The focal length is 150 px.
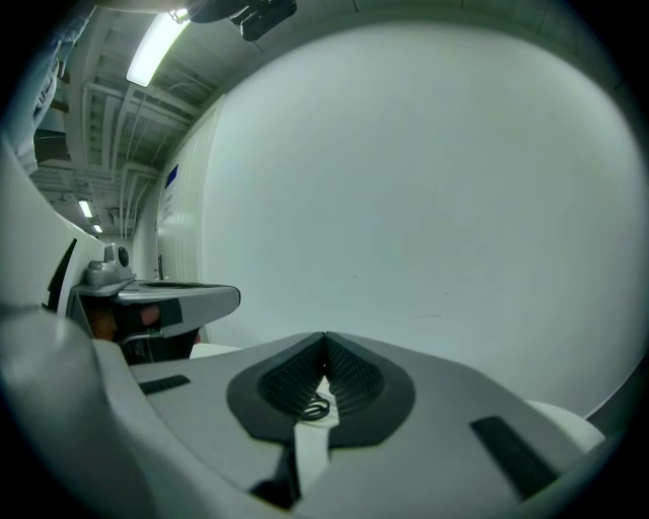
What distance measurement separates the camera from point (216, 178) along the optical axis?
0.422m

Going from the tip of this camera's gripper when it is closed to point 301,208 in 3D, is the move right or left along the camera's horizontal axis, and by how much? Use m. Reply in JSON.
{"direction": "left", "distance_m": 0.045}

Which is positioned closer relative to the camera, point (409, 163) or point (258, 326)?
point (409, 163)

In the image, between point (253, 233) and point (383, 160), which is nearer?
point (383, 160)

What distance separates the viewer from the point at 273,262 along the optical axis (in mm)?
352

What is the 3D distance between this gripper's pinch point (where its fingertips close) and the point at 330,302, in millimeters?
215

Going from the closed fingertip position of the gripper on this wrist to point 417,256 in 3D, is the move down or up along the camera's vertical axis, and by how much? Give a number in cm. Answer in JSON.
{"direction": "up", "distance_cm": 5.4}

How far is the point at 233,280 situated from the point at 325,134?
0.447m

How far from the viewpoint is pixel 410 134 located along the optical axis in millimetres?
225

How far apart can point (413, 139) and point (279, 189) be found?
0.302 metres

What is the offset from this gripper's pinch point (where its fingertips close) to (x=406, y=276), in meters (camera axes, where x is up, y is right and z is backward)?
(0.018, 0.154, -0.156)

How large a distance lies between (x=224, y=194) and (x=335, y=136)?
0.364 meters

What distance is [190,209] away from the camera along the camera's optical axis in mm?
497

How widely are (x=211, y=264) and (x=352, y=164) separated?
0.511m

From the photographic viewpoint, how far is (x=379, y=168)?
0.835 feet

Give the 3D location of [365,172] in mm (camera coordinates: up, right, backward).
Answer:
(161, 75, -264)

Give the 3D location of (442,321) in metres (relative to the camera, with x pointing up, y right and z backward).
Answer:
(-0.127, 0.228, -0.245)

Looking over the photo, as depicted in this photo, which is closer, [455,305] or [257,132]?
[455,305]

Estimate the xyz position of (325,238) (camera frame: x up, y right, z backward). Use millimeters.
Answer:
(38, -2, -305)

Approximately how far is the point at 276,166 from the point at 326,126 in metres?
0.150

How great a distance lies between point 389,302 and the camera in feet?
0.916

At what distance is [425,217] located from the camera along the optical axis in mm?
237

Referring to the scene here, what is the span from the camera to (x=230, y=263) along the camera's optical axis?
0.404 meters

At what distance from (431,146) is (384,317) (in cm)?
34.6

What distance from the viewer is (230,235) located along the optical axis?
399 millimetres
